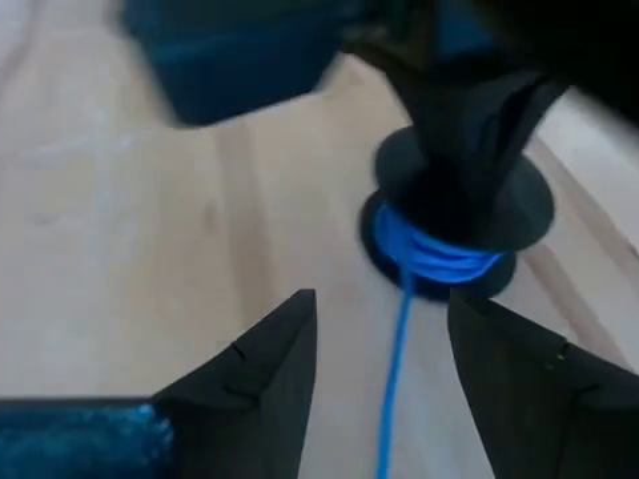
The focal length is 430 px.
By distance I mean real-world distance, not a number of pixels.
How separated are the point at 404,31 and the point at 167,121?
141 mm

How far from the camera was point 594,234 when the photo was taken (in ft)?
0.601

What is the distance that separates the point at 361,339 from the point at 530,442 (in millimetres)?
76

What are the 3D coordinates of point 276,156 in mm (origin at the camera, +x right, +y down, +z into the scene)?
(-19, -38, 195)

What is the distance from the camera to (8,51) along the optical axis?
8.90 inches

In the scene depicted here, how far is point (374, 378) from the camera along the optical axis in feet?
0.433

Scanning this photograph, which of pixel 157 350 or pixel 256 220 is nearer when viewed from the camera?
pixel 157 350

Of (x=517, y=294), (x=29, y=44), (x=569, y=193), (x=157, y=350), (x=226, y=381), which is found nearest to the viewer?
(x=226, y=381)

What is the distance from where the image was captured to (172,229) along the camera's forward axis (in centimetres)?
16.2

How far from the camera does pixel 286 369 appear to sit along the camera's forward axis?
7.2 cm

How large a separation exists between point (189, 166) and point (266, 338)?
12.9 centimetres

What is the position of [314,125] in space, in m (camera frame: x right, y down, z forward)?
(-0.002, -0.057, 0.213)

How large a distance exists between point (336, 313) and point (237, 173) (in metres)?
0.078

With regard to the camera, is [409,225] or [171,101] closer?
[171,101]

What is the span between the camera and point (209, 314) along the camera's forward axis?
141mm

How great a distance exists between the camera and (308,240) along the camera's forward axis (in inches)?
6.49

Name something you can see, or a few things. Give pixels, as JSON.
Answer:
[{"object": "thin blue cord", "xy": [390, 381]}]

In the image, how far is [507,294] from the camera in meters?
0.157
